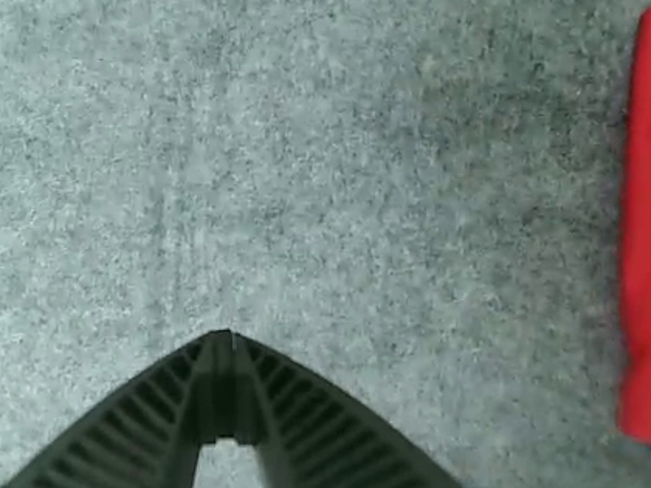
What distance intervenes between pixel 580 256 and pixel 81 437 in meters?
0.20

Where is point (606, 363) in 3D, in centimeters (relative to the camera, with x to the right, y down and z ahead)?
(10.0, 4.3, 26.1)

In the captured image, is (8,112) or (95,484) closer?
(95,484)

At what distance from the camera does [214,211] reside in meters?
0.26

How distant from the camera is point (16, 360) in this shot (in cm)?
25.9

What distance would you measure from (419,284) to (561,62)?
0.09m

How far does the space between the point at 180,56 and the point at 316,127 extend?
0.184ft

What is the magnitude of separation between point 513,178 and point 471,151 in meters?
0.02

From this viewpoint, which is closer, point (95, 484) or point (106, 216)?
point (95, 484)

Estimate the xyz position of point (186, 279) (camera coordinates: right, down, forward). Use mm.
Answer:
(-52, 13, 257)

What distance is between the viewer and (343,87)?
252mm

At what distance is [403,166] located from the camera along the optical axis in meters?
0.26

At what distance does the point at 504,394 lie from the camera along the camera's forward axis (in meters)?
0.26

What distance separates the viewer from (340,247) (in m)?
0.26

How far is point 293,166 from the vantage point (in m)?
0.26

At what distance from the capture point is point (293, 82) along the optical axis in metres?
0.25

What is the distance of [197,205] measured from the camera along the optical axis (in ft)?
0.84

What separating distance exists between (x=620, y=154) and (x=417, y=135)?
0.232 feet

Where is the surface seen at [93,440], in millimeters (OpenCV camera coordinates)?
(-33, 28, 98)

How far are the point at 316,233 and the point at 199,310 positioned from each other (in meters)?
0.05

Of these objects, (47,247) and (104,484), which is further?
(47,247)
